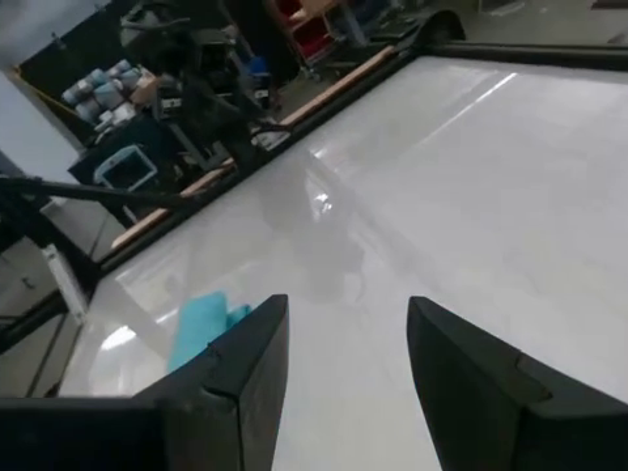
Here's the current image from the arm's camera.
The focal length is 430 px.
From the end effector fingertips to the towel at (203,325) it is 31.7 cm.
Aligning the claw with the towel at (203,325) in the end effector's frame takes 11.3 cm left and 16.1 cm down.
